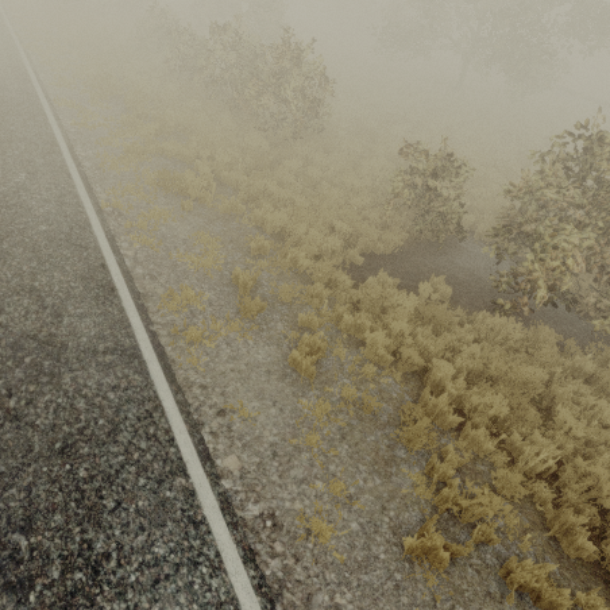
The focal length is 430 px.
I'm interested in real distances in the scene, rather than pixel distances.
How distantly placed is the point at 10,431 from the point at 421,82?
105 ft

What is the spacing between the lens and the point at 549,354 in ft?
25.5

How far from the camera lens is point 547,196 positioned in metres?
8.38

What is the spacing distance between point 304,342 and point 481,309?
15.6 feet

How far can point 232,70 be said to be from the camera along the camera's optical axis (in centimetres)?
1528

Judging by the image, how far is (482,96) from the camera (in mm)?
30850

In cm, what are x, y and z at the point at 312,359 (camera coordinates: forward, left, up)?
(643, -9, -83)

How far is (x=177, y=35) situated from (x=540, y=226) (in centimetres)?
1619

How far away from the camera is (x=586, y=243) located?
8.17 metres

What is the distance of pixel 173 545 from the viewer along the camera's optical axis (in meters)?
3.98

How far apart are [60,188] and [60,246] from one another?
7.64ft

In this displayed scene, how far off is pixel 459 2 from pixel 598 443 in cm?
3322

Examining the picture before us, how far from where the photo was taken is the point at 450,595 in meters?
4.48

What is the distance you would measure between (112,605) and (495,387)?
5.70m

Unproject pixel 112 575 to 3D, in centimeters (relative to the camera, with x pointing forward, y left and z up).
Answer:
(363, 172, -242)

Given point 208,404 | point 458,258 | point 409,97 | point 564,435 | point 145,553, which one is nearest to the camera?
point 145,553

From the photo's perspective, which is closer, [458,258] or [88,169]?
[88,169]

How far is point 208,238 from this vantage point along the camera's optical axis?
888 cm

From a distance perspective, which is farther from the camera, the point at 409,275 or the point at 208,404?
the point at 409,275

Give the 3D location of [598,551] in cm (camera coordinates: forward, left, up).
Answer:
(529, -347, -294)

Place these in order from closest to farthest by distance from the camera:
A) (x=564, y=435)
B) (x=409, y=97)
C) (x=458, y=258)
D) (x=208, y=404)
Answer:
(x=208, y=404)
(x=564, y=435)
(x=458, y=258)
(x=409, y=97)

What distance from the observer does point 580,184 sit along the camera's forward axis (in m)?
8.32

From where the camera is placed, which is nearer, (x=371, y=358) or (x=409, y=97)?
(x=371, y=358)
